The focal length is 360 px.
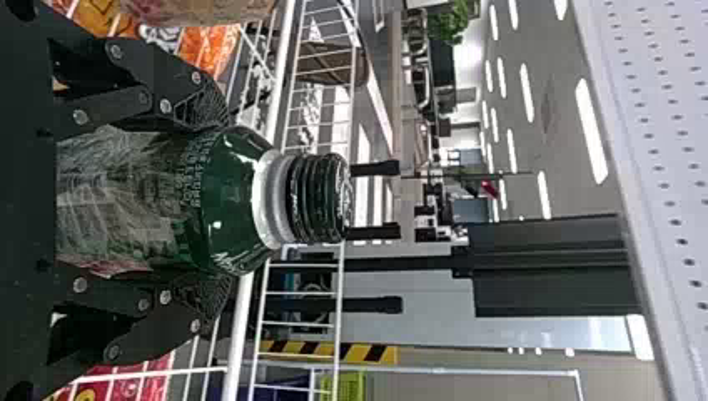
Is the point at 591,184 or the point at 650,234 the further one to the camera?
the point at 591,184

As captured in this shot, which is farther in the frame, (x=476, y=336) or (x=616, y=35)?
(x=476, y=336)

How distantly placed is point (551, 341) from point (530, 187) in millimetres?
5253

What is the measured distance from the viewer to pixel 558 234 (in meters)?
1.18

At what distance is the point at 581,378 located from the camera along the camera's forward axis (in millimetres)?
1641

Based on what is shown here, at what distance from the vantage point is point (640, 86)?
0.33 metres

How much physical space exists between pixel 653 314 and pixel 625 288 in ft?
3.66

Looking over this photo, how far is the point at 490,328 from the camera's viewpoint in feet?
5.97

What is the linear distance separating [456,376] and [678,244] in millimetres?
1683

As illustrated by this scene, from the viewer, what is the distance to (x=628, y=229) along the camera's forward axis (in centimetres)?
29.6

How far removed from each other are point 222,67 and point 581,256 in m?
1.15

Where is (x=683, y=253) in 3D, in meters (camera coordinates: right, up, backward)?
(0.248, -0.041, -0.275)

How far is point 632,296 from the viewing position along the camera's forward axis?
3.797 ft

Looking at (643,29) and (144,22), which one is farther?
(643,29)

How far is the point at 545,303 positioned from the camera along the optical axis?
1189 mm

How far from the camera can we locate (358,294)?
2051mm

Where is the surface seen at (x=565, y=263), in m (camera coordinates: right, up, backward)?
(0.642, -0.200, -1.124)
